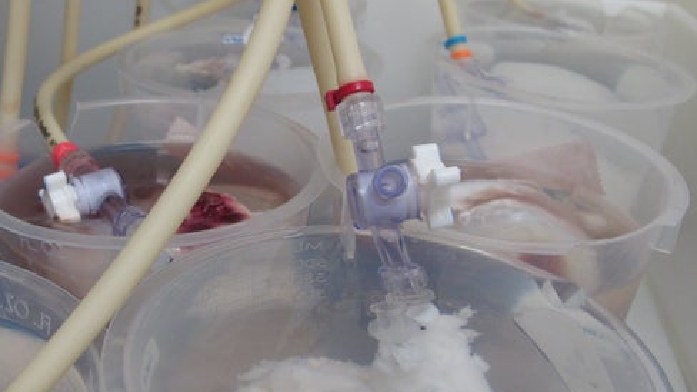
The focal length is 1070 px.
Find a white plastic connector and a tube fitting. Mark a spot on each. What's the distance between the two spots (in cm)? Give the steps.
White plastic connector: pixel (79, 193), depth ≈ 32.1 cm
Tube fitting: pixel (403, 190), depth ≈ 27.7 cm
Difference across the image ≈ 9.2 cm
Depth difference = 32.1 − 27.7 = 4.4 cm
Total distance = √(difference across the image² + depth difference²) = √(9.2² + 4.4²) = 10.2 cm
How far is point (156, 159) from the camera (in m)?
0.398
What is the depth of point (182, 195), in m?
0.257
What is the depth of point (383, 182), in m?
0.277
